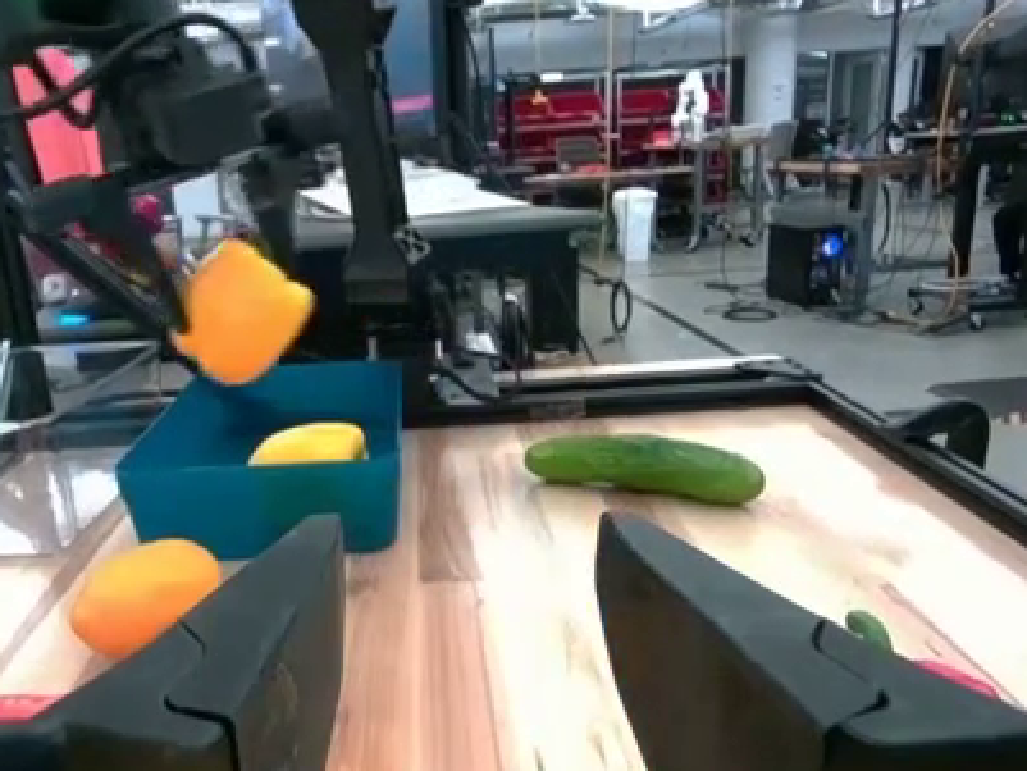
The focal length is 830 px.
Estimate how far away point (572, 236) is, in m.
1.203
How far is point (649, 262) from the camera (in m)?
4.929
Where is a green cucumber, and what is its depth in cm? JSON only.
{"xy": [633, 462], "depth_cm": 58.9}
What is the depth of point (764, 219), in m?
4.766
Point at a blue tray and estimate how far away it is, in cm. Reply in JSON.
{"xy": [213, 500], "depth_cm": 52.7}
